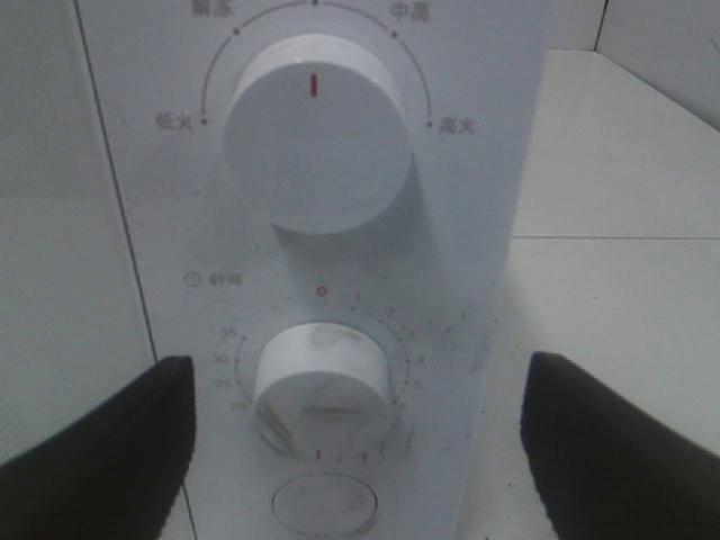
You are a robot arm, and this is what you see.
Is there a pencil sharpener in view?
no
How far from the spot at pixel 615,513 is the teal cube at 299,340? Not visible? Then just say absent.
absent
Find the power knob and give the pixel. Not visible? Then just say absent.
316,135
please estimate depth for the round button at 327,507
Not visible? Then just say absent.
195 mm
